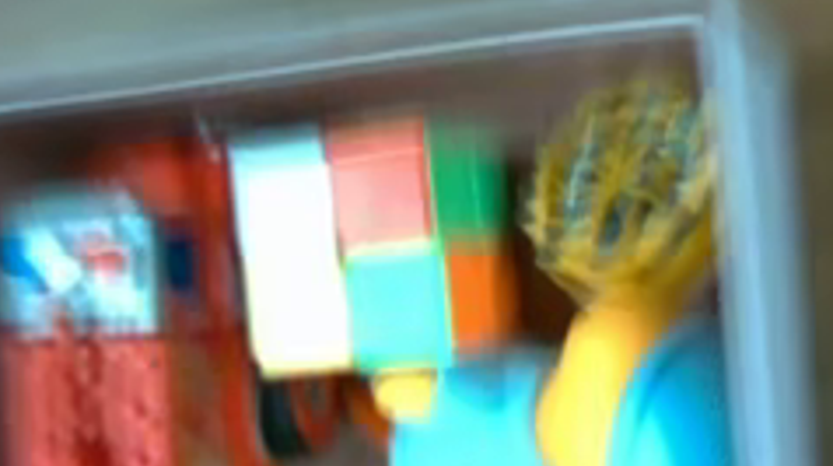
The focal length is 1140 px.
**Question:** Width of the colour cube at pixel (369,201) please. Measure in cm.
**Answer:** approx. 6.0 centimetres

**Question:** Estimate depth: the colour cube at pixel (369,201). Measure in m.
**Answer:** approx. 0.251 metres

